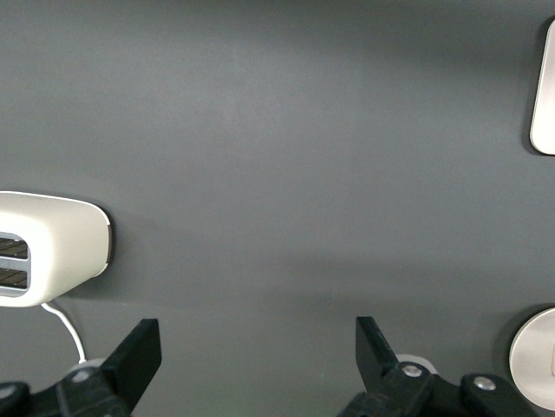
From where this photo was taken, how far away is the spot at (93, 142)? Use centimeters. ~57.9 centimeters
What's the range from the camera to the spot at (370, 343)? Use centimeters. ~12.5 centimeters
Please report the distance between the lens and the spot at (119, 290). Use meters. ~0.615 meters
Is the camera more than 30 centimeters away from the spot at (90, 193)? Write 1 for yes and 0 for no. 1
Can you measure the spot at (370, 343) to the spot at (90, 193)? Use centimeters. ~60.1 centimeters
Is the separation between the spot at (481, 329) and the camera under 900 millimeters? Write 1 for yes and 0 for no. 1
